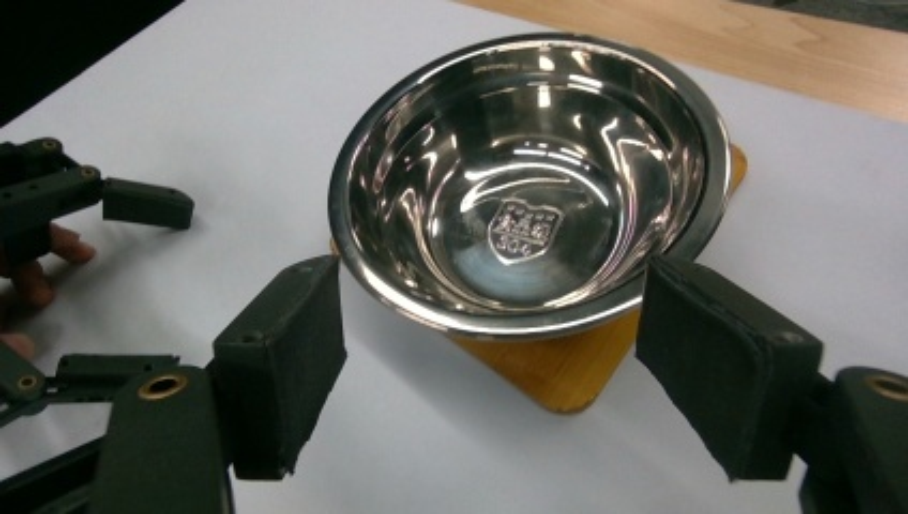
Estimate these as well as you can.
Q1. What's the depth of the steel bowl seen at <534, 178> in this frame?
A1. roughly 21 cm

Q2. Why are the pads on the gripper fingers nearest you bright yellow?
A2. They aren't bright yellow; the finger pads are black or very dark.

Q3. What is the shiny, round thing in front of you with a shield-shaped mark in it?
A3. A metal bowl

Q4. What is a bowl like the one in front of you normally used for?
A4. Holding or mixing food

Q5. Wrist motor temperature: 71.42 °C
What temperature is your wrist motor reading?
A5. 71.42 °C

Q6. How wide is the steel bowl seen at <534, 178>, so I know how far to open the claw?
A6. roughly 13 cm

